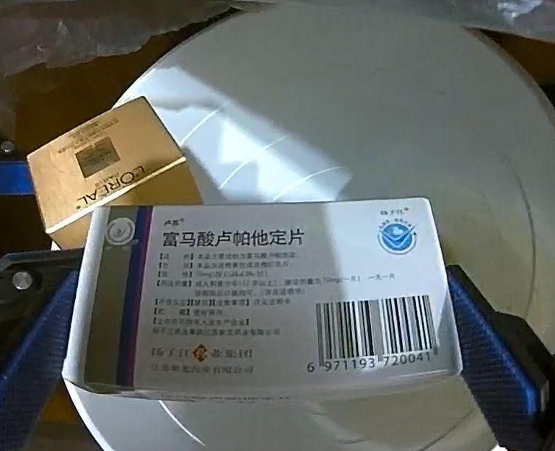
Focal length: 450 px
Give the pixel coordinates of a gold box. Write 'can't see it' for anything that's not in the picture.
[97, 167]
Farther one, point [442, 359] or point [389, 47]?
point [389, 47]
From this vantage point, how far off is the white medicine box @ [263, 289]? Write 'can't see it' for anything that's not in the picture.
9.5 cm
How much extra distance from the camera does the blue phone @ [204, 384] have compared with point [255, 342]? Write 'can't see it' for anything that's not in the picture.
can't see it
